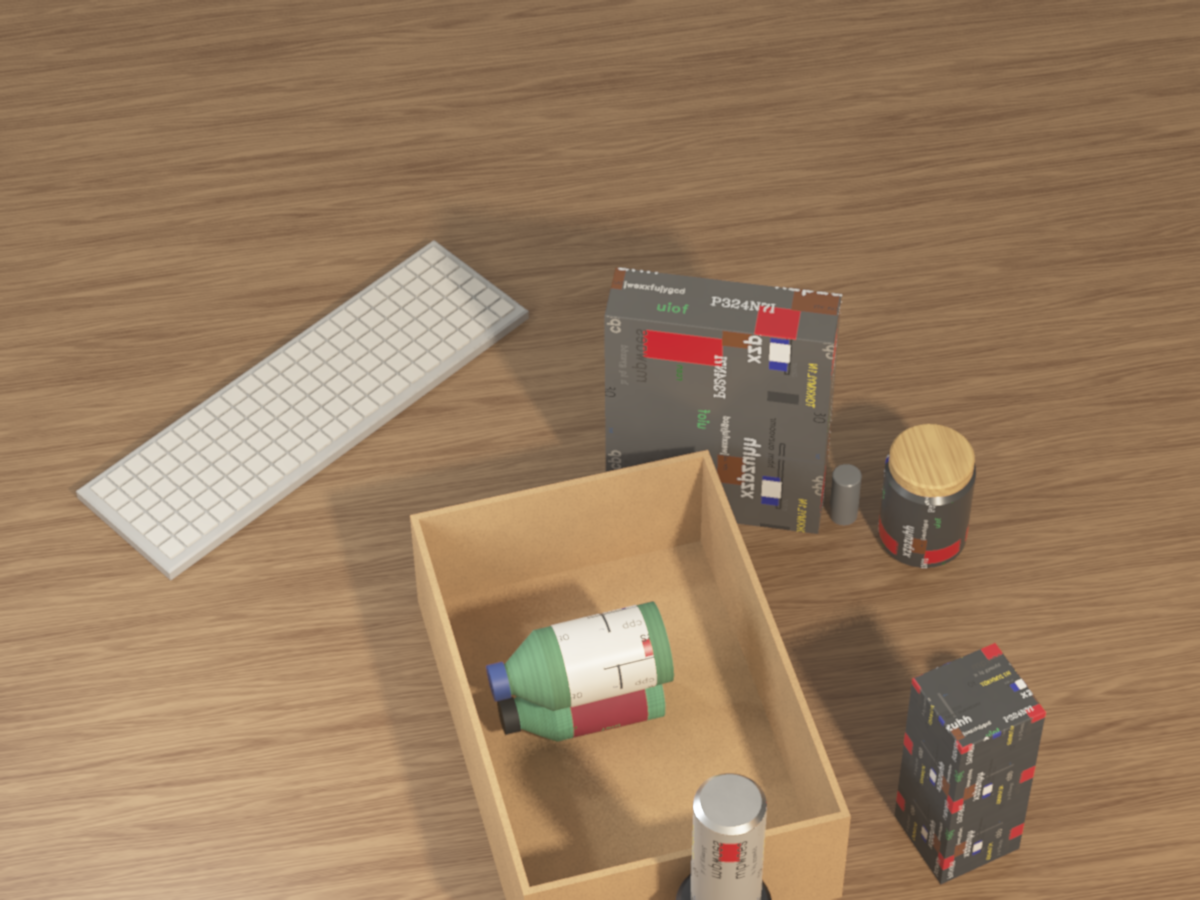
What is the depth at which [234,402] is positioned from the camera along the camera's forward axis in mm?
2649

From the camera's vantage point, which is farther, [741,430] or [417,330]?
[417,330]

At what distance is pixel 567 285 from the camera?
2.762m

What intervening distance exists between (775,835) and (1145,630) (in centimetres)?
45.0

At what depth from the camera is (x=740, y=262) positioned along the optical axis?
9.118 ft

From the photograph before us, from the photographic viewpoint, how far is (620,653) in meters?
2.336

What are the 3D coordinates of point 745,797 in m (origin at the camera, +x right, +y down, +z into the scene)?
(0.105, 0.252, 2.108)

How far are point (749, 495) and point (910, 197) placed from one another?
0.441 m

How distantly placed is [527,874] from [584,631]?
7.94 inches

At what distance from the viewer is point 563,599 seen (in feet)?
8.275

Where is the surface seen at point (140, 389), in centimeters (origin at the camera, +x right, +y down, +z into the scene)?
(-42.4, -5.6, 268.2)

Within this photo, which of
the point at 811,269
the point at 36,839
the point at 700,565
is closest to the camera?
the point at 36,839

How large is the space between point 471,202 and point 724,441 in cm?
47.3

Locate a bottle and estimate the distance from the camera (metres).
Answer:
(587, 659), 2.332 metres

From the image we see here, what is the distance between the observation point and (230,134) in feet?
9.497

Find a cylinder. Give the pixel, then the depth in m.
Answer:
(845, 494), 2.541 m

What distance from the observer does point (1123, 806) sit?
238.7 centimetres

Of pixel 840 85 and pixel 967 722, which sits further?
pixel 840 85

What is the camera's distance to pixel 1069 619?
2508mm
